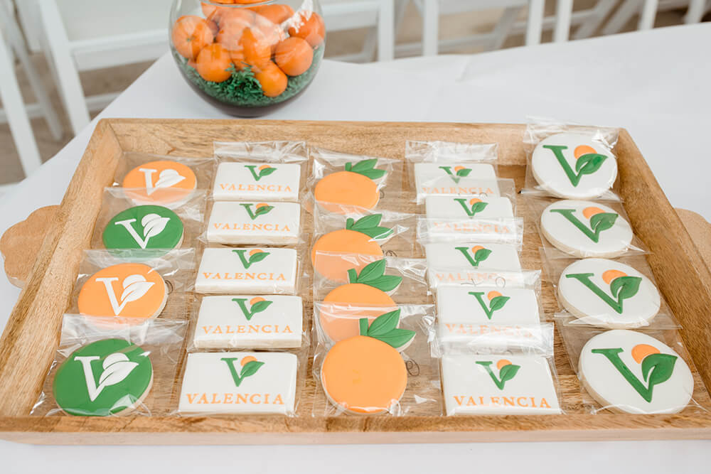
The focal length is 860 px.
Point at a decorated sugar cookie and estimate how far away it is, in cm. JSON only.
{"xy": [498, 384], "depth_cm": 64.4}
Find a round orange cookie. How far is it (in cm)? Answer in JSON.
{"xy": [124, 292], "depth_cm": 70.2}
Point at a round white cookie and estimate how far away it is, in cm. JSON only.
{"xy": [635, 373], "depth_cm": 65.5}
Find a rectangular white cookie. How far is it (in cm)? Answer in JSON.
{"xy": [236, 389], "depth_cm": 63.4}
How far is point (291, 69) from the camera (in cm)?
85.1
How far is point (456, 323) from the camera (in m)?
0.686
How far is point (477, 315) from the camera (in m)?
0.693
